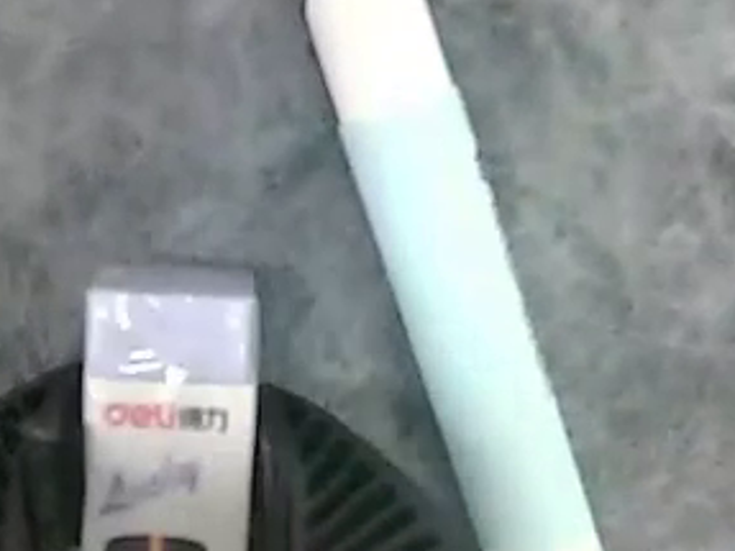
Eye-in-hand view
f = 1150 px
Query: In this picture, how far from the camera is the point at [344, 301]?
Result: 0.119 m
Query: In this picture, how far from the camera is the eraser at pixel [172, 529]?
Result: 0.112 m
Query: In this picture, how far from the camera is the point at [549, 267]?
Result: 0.122 m
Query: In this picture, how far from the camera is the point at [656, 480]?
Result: 0.130 m
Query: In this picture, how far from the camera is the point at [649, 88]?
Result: 0.120 m
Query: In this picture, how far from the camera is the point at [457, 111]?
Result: 0.110 m
